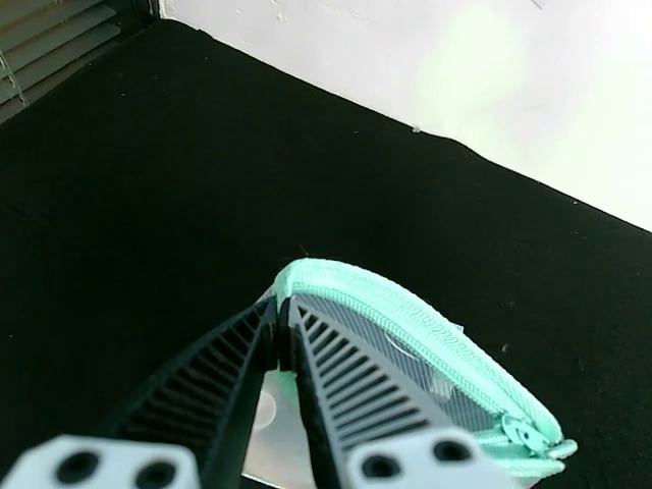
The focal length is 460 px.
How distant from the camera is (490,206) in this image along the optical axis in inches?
14.84

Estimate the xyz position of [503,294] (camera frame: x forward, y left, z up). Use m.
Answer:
(0.351, -0.142, -0.043)

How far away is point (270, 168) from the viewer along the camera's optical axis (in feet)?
1.247

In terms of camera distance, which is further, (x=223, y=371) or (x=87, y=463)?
(x=223, y=371)

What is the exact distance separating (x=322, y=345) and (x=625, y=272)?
35.2 centimetres

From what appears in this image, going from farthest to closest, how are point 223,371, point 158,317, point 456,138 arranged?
point 456,138 > point 158,317 > point 223,371

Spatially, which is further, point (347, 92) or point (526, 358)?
point (347, 92)

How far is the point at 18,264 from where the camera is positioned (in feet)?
1.098

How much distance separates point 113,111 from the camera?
38.8 centimetres

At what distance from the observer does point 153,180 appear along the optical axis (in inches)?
14.37

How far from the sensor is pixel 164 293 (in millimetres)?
333

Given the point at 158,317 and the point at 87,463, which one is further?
the point at 158,317

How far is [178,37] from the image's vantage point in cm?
42.2

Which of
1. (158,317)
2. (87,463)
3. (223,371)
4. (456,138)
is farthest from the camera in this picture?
(456,138)

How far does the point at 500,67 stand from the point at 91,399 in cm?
39.2

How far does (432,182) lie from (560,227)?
4.18 inches

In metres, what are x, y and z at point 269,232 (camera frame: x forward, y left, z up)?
(0.356, 0.036, 0.004)

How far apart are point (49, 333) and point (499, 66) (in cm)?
39.4

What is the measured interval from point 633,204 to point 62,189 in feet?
1.527

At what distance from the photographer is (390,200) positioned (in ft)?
1.236

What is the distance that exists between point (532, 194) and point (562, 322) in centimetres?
10.5

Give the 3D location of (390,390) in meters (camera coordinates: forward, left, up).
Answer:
(0.091, -0.015, -0.030)

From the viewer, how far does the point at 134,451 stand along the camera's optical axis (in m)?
0.072
